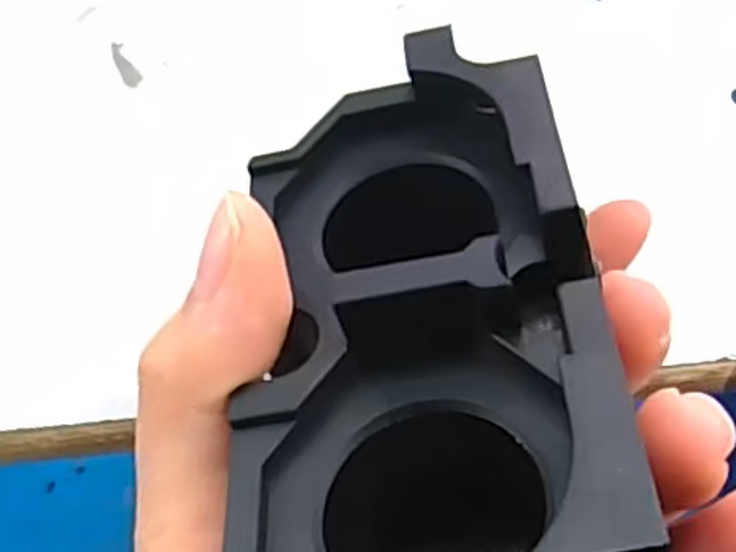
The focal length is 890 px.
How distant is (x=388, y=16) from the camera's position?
0.217 m

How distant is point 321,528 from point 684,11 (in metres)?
0.166

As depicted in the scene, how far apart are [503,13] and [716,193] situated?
67 mm

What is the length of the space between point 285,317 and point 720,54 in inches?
5.73

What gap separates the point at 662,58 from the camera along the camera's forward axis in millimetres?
210

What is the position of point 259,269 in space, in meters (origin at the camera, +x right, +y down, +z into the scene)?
(-0.014, -0.001, 0.114)

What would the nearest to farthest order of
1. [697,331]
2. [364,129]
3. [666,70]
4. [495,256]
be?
[495,256]
[364,129]
[697,331]
[666,70]

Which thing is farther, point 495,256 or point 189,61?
point 189,61

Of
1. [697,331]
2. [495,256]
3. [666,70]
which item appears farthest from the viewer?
[666,70]

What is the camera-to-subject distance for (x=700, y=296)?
19.1 cm

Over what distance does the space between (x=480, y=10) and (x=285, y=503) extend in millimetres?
147

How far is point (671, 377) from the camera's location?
0.185 metres

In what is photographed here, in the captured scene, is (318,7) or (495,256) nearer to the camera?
(495,256)

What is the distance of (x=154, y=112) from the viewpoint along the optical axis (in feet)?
0.696

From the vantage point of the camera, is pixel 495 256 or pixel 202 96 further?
pixel 202 96

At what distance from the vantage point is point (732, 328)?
0.614 ft

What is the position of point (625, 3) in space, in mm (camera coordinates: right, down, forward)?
(64, -68, 215)

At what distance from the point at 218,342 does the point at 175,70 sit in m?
0.120

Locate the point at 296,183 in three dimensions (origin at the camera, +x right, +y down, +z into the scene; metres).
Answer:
(-0.011, -0.015, 0.141)

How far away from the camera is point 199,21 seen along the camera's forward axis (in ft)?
0.717

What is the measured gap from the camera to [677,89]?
207 millimetres

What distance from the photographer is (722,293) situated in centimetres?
19.1

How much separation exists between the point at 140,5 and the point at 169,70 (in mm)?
20
